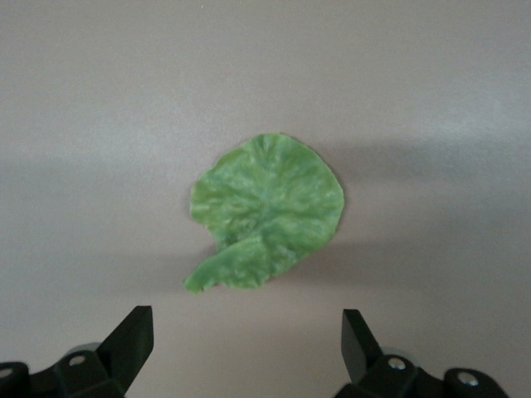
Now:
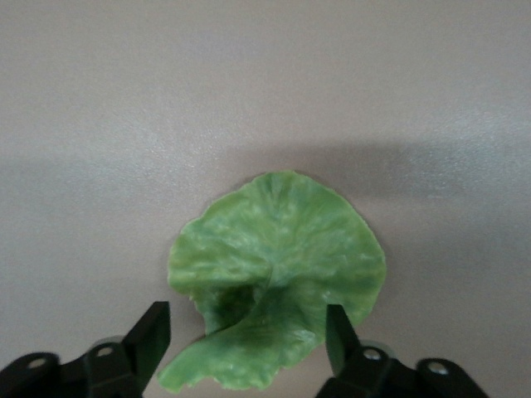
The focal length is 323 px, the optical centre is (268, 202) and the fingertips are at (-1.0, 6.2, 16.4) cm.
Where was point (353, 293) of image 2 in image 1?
[321, 220]
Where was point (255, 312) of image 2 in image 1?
[252, 234]
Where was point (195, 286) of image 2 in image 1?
[209, 217]
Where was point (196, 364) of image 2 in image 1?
[210, 272]
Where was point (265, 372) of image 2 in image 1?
[259, 277]
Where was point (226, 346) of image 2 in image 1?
[231, 257]
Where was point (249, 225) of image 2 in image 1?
[247, 172]
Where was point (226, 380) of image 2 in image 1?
[232, 282]
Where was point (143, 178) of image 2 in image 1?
[170, 140]
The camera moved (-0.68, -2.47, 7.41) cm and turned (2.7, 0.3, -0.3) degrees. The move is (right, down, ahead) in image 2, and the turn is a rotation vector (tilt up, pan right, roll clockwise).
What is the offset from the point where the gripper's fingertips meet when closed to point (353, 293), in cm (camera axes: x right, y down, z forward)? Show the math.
In image 1: (321, 220)
Lens distortion: small
With the camera's turn undone = (321, 220) rotated by (-2.7, -0.3, 0.3) degrees = (319, 236)
Shift in y = 236 − 293 = -57 px
Pixels from centre = 236 − 202 = 34 px
Depth = (focal length × move down − pixels from centre × move ahead) ÷ shift = (323 × (-2.47) − 34 × 7.41) ÷ (-57) = (-797.81 − 251.94) ÷ (-57) = -1049.75 ÷ (-57) = 18.4 cm
Right of the camera = (x − centre x) × depth ÷ focal length = (353 − 268) × 18.4 ÷ 323 = 4.8 cm
Down from the camera = (y − centre y) × depth ÷ focal length = (293 − 202) × 18.4 ÷ 323 = 5.2 cm
From the fingertips = (right, down, depth) − fingertips = (4.8, 5.2, 18.4) − (-1.0, 6.2, 16.4) = (5.8, -1.0, 2.0) cm
Would closing now pinch that exact spot? no
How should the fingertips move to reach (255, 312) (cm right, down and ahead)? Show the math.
In image 1: (252, 234)
Lens distortion: small
With the camera's turn undone = (252, 234) rotated by (-2.7, -0.3, 0.3) degrees = (250, 249)
Shift in y = 249 − 312 = -63 px
Pixels from centre = 249 − 202 = 47 px
Depth = (focal length × move down − pixels from centre × move ahead) ÷ shift = (323 × (-2.47) − 47 × 7.41) ÷ (-63) = (-797.81 − 348.27) ÷ (-63) = -1146.08 ÷ (-63) = 18.2 cm
Right of the camera = (x − centre x) × depth ÷ focal length = (255 − 268) × 18.2 ÷ 323 = -0.7 cm
Down from the camera = (y − centre y) × depth ÷ focal length = (312 − 202) × 18.2 ÷ 323 = 6.2 cm
From the fingertips = (right, down, depth) − fingertips = (-0.7, 6.2, 18.2) − (-1.0, 6.2, 16.4) = (0.3, 0.0, 1.8) cm
Would closing now pinch that exact spot? no
